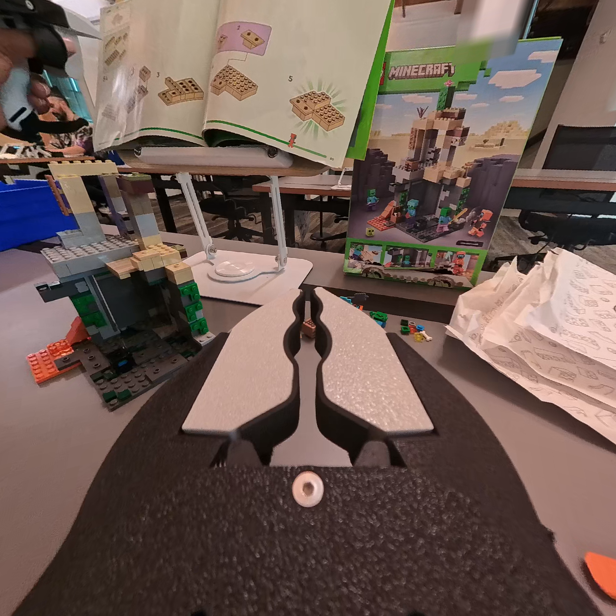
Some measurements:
**Question:** In this image, is the spot at pixel 350,89 over 59 centimetres away from the camera?
Options: No | Yes
**Answer:** No

**Question:** how far away is the spot at pixel 27,461 from the camera in this shot
Options: 17.1 centimetres | 9.5 centimetres
**Answer:** 17.1 centimetres

**Question:** Is the spot at pixel 324,125 at less than 19 centimetres from the camera?
Options: No | Yes
**Answer:** No

**Question:** For the spot at pixel 158,4 and the spot at pixel 491,361, whose distance to the camera is larger?
Options: the spot at pixel 158,4 | the spot at pixel 491,361
**Answer:** the spot at pixel 158,4

**Question:** How far do you reckon the spot at pixel 350,89 is from the spot at pixel 508,252?
Options: 439.9 centimetres | 284.1 centimetres
**Answer:** 284.1 centimetres

